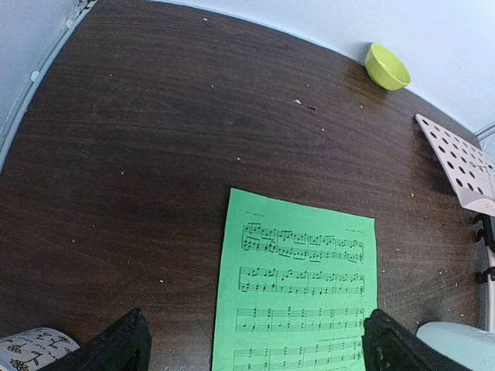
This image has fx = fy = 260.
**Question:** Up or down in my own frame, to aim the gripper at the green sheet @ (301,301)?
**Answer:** down

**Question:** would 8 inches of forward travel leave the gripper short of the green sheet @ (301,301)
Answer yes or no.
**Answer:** no

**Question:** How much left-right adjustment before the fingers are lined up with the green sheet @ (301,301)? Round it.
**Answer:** right: 2 inches

